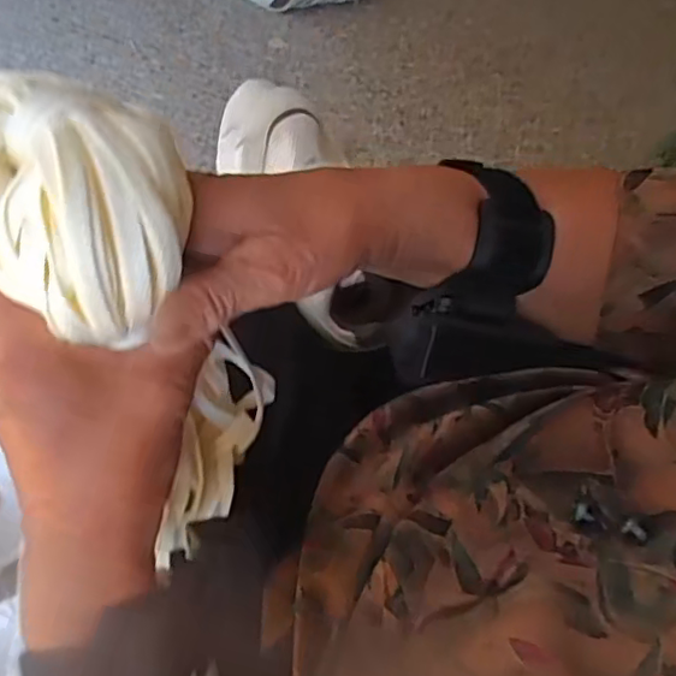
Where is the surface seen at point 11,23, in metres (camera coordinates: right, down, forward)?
(-0.629, -0.606, 1.215)

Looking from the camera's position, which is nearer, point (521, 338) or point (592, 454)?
point (592, 454)

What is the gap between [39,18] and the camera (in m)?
1.236

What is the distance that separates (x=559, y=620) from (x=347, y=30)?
1.348 meters

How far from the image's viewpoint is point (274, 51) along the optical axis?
1.306 meters

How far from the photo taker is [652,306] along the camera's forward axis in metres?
0.323

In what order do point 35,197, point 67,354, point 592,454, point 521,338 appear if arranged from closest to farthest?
point 35,197 → point 67,354 → point 592,454 → point 521,338

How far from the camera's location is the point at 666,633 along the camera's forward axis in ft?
0.737

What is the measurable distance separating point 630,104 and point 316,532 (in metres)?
1.348

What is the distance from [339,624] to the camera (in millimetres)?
337

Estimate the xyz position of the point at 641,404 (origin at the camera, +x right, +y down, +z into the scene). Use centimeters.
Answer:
(10.9, 2.2, 27.6)

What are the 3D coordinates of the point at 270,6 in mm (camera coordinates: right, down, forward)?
(-144, -692, 1374)

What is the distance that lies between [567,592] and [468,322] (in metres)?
0.114

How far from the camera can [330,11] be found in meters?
1.380

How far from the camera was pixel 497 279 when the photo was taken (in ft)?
1.053

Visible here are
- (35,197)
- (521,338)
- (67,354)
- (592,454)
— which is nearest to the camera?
(35,197)

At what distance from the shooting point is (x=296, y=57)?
4.277 feet

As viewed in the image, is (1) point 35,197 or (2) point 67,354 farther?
(2) point 67,354

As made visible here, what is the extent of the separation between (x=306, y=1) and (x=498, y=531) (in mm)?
1317

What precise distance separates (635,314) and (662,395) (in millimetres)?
67

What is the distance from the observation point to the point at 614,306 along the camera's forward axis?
33.0 centimetres

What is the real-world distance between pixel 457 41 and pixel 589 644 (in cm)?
143.8
